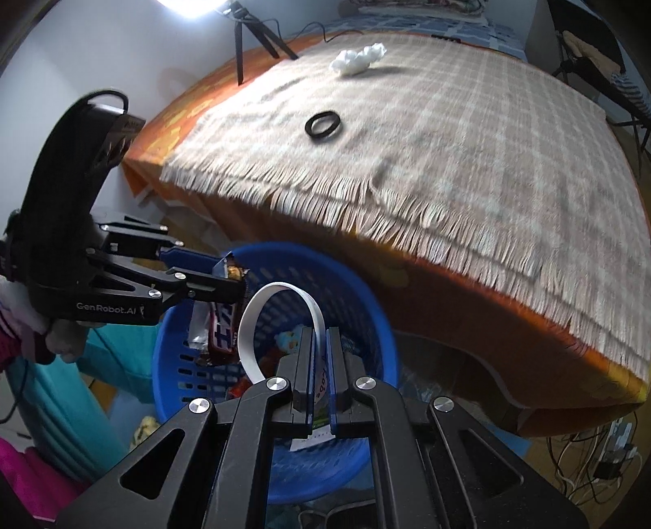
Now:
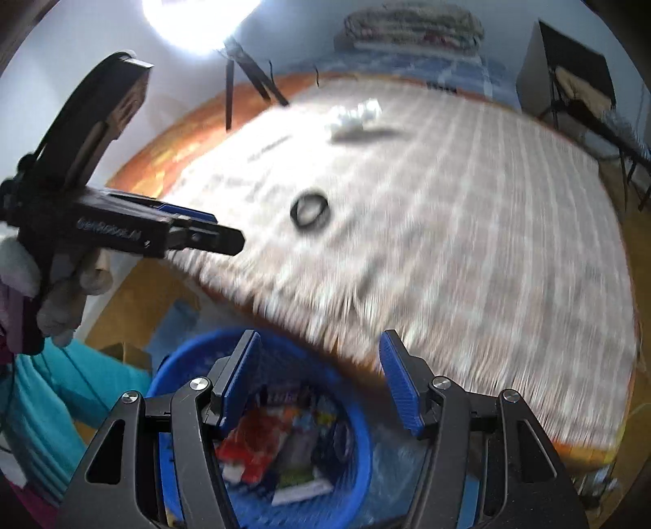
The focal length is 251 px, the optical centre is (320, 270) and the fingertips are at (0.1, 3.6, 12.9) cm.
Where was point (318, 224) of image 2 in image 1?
[332, 135]
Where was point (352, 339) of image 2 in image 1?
[371, 219]
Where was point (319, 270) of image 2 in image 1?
[335, 167]
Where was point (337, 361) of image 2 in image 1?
[355, 245]
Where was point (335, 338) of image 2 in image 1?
[353, 219]
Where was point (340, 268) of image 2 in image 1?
[355, 165]
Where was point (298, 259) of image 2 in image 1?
[314, 162]
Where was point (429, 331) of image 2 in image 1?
[448, 213]
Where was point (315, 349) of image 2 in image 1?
[333, 233]
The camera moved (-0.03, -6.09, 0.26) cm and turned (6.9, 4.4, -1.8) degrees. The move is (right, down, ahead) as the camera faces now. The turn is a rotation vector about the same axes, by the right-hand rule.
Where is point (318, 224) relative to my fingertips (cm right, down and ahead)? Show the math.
In image 1: (332, 135)
Lens distortion: too large to triangulate
Depth by eye ≈ 23.1 cm
Right of the camera = (x - centre x) × depth / focal length = (318 - 320) × 23.1 / 251 = -0.2 cm
Down from the camera = (y - centre y) × depth / focal length = (224 - 270) × 23.1 / 251 = -4.2 cm
Offset = (right, down, depth) - fingertips = (-0.2, -4.2, 23.1) - (0.1, 3.6, 12.9) = (-0.3, -7.8, 10.2) cm
If I closed now, would that point be between the fingertips? no
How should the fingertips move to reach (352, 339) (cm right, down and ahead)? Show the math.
In image 1: (371, 219)
Lens distortion: small
Without the rotation = (371, 219) rotated by (-6.9, -4.4, 1.8) degrees = (352, 252)
Parallax in y = 252 - 339 = -87 px
Pixels from centre = 252 - 270 = -18 px
Depth = (focal length × move down - pixels from centre × move ahead) / parallax = (251 × (-6.09) - (-18) × 0.26) / (-87) = (-1528.59 - (-4.68)) / (-87) = -1523.91 / (-87) = 17.5 cm
Right of the camera ≈ 2.4 cm
Down from the camera ≈ 5.0 cm
Offset = (right, down, depth) - fingertips = (2.4, 5.0, 17.5) - (0.1, 3.6, 12.9) = (2.3, 1.4, 4.6) cm
If I closed now, would that point be between the fingertips? no
